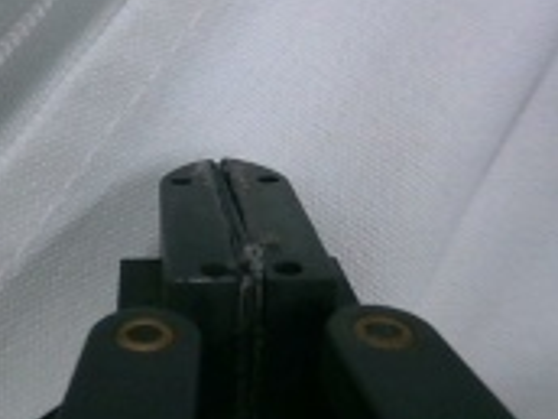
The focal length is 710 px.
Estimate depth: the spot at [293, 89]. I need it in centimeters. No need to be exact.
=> The range from the camera to the spot at [293, 89] is 14cm.
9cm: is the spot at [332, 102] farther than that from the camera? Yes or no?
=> Yes
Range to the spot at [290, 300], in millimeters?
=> In camera coordinates, the spot at [290, 300] has a depth of 84mm.
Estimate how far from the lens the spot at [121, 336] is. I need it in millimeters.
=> The distance from the camera to the spot at [121, 336] is 73mm.
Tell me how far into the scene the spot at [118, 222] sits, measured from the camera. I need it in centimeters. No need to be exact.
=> The spot at [118, 222] sits 13cm from the camera.
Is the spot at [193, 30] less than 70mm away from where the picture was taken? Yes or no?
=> No
